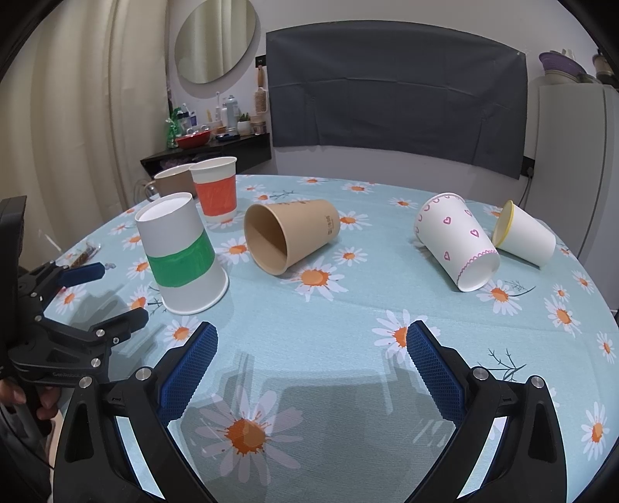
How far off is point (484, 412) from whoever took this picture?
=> roughly 1.6 inches
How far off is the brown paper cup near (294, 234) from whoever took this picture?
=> roughly 8.2 inches
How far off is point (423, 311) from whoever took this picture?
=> roughly 7.3 inches
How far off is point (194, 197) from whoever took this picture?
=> roughly 18.2 inches
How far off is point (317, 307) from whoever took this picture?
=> roughly 7.8 inches
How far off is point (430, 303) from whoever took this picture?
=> roughly 7.6 inches
